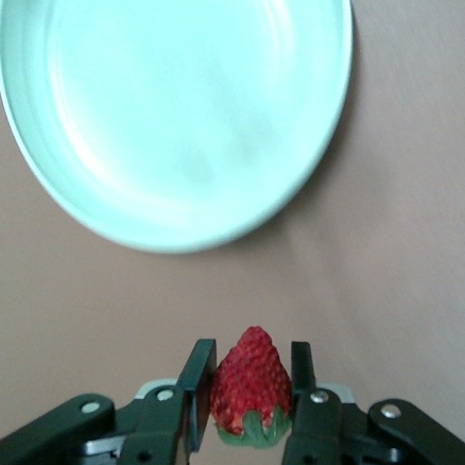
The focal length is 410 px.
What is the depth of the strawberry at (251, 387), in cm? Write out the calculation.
Real span ~ 4.0 cm
Edge pixels: (251, 327), (251, 446)
Apparent span = 446 - 327 = 119 px
Depth = focal length * real span / apparent span = 410 * 4.0 / 119 = 13.8 cm
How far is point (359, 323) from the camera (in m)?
0.22
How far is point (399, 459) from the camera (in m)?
0.10
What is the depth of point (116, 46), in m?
0.23
